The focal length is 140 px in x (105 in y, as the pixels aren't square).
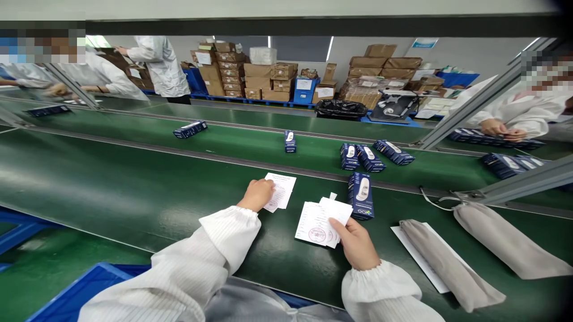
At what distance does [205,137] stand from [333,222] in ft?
2.368

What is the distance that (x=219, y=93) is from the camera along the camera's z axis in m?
3.498

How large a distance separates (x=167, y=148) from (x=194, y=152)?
0.150 metres

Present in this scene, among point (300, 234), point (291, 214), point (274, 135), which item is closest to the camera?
point (300, 234)

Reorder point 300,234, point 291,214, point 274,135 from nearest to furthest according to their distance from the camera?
1. point 300,234
2. point 291,214
3. point 274,135

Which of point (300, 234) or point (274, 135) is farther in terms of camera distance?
point (274, 135)

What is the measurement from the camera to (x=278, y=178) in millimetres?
474

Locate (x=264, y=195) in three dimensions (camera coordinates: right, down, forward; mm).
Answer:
(-44, 107, 336)

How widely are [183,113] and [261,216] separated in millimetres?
2142

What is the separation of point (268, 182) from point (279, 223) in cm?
14.1

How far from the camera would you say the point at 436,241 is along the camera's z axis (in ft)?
0.977

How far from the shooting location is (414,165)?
601mm

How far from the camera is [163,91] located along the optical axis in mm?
1540

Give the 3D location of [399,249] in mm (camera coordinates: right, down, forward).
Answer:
(266, 265, 323)

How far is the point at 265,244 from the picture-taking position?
0.323 m

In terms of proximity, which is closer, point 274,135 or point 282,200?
point 282,200

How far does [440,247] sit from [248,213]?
0.403 metres

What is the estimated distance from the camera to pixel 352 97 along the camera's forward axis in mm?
2964

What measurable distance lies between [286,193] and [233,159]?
0.273 metres

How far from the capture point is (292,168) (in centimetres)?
50.2

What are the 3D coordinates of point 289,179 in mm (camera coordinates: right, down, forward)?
(20, 77, 474)

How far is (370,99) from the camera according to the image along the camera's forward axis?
285.8 cm
